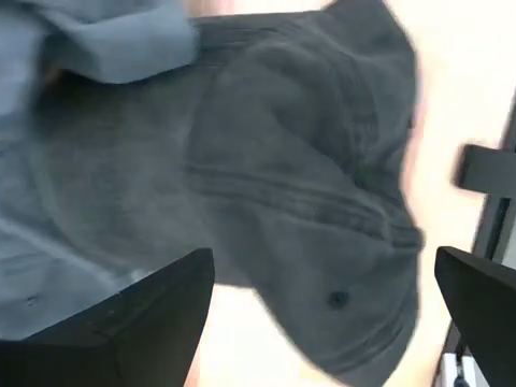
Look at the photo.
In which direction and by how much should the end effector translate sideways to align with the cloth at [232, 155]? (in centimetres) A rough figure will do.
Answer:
4 cm to the left
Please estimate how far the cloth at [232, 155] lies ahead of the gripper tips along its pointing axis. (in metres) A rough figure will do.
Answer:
0.08 m
